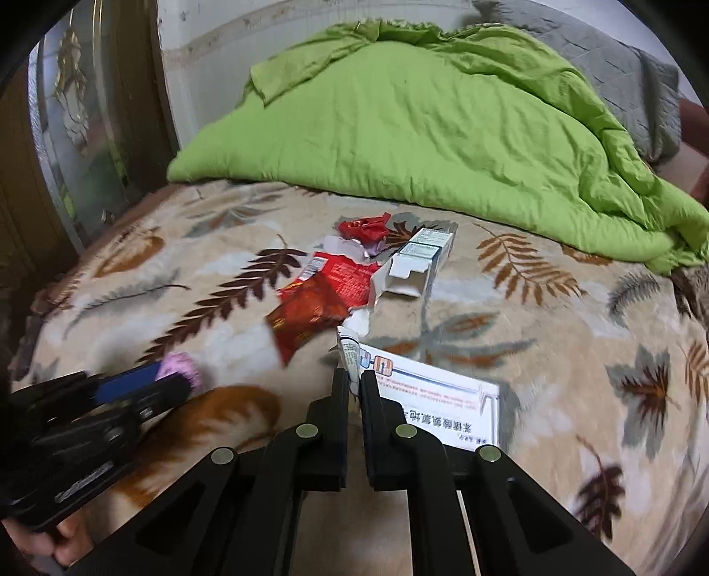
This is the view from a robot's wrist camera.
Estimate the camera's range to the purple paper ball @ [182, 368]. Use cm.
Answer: 14.9 centimeters
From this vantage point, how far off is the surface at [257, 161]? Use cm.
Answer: 44.3 centimeters
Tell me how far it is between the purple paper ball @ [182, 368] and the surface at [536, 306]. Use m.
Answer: 0.302 meters
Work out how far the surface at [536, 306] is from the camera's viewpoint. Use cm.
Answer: 22.1 centimeters
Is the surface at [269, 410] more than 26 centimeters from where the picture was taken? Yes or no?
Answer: no
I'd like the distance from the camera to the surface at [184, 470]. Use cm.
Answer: 13.5 centimeters
